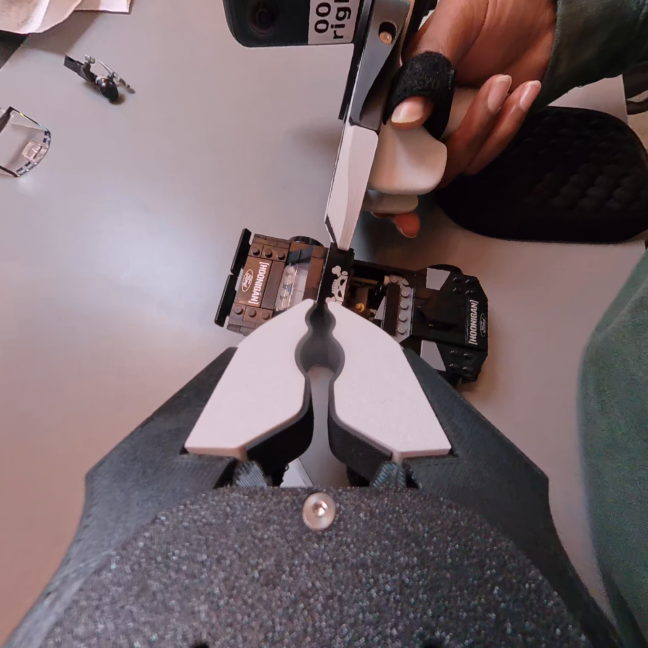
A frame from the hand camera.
distance from the spot at x=454, y=383 to the spot at x=168, y=277? Use metres.

0.202 m

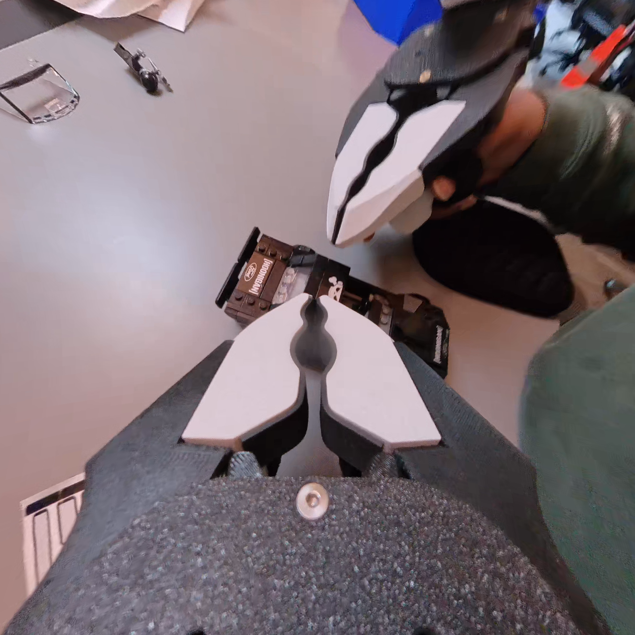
distance from the spot at x=272, y=381 to the spot at x=476, y=126? Use metres.

0.153 m

